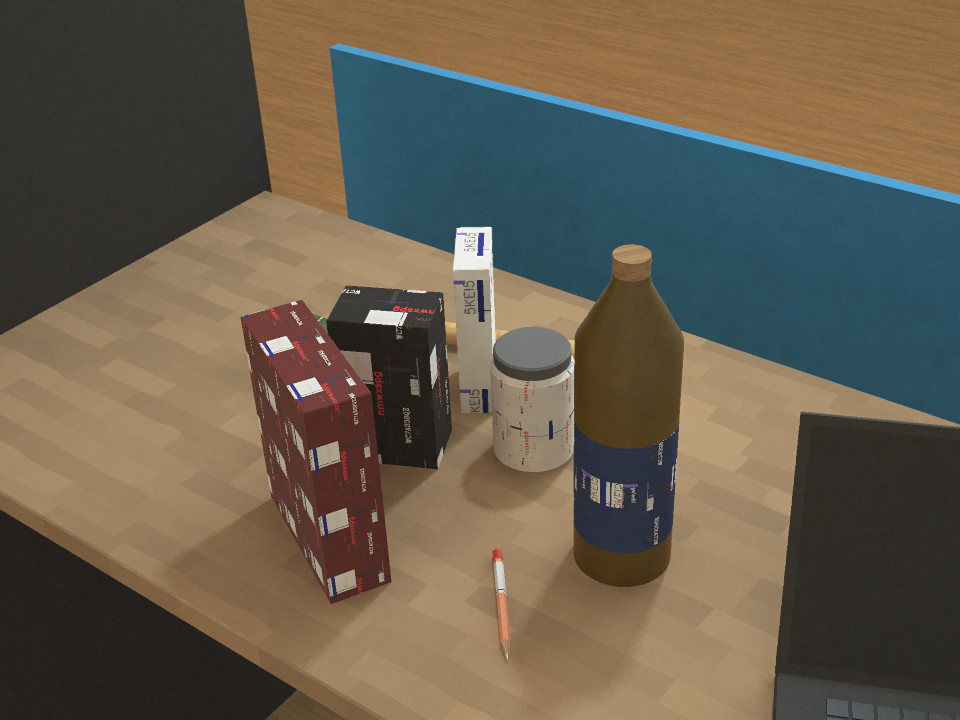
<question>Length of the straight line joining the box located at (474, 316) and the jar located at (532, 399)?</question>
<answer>0.122 m.</answer>
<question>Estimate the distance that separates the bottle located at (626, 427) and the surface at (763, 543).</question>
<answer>0.227 m.</answer>
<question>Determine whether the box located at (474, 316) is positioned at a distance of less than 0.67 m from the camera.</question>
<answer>No.</answer>
